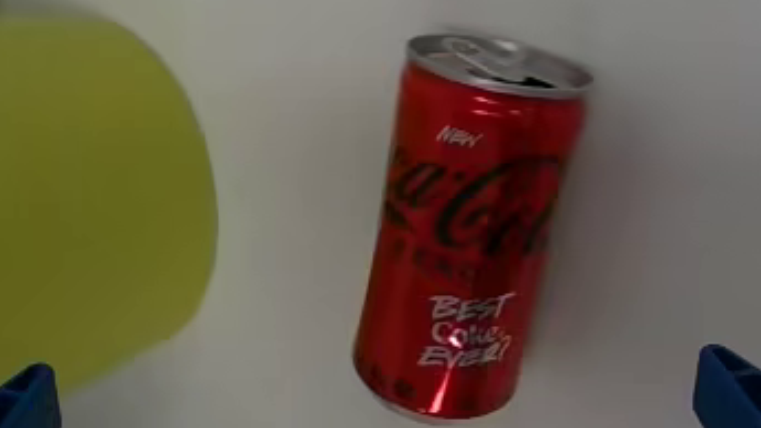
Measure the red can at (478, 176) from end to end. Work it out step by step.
Actual size: about 11.1 cm
Opposite edges: (436, 417), (503, 41)
Size in pixels = sqrt((503 - 436)^2 + (417 - 41)^2) = 382 px
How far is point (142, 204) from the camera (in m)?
0.34
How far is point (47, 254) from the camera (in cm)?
30.1
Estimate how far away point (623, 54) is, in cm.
24.4
